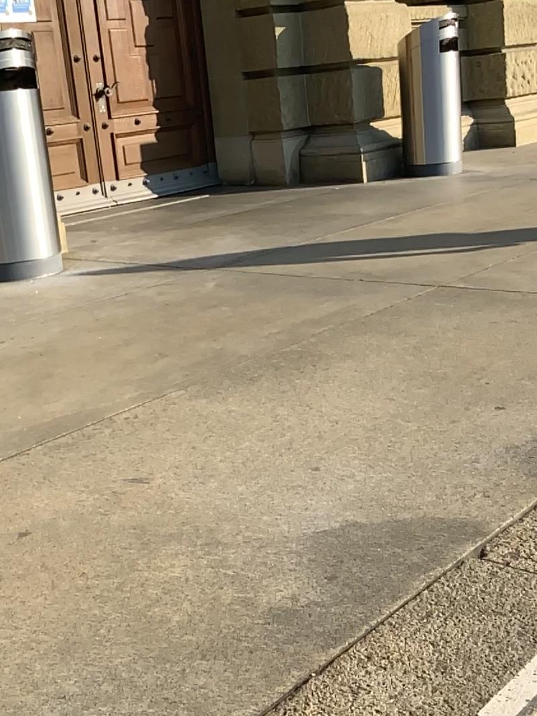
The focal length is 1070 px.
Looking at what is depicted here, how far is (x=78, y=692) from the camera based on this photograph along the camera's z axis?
5.92 feet

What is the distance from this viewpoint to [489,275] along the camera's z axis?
448 cm

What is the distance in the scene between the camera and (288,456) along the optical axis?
278cm

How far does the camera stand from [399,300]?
4.25 m

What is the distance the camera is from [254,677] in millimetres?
1800

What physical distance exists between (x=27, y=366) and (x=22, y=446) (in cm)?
82

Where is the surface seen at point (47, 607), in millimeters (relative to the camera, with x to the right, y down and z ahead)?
(-430, 485, 2100)

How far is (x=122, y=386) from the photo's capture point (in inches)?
137

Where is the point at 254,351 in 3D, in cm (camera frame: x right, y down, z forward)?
(-5, -2, 373)

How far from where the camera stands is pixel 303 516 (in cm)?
242

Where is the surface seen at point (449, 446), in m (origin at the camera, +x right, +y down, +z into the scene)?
(0.46, 0.23, 2.75)

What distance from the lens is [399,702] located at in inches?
66.9

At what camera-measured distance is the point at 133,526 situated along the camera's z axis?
2442mm
